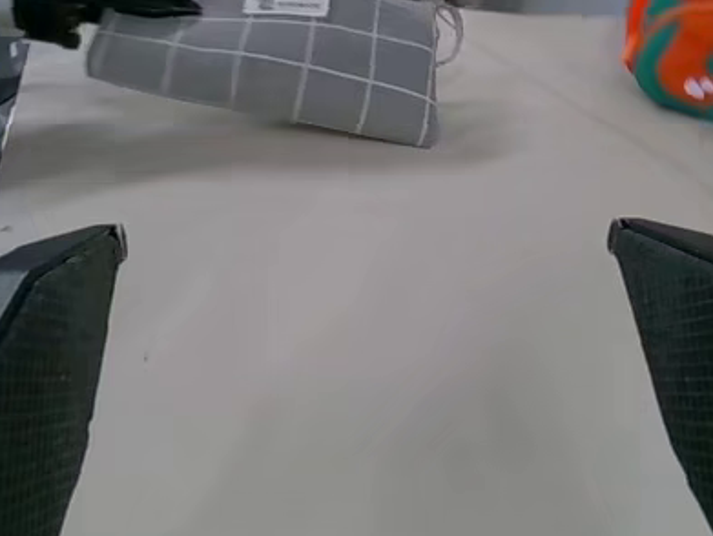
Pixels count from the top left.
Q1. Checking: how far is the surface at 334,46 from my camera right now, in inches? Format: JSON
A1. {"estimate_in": 17.7}

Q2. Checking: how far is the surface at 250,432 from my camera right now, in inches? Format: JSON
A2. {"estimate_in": 9.4}

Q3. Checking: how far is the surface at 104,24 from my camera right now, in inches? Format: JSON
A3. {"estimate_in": 16.5}

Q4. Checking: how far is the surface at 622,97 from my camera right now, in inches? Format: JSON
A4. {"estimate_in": 23.6}

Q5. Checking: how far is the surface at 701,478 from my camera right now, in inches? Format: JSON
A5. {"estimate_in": 3.3}

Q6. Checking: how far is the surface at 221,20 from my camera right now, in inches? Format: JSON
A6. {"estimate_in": 17.3}

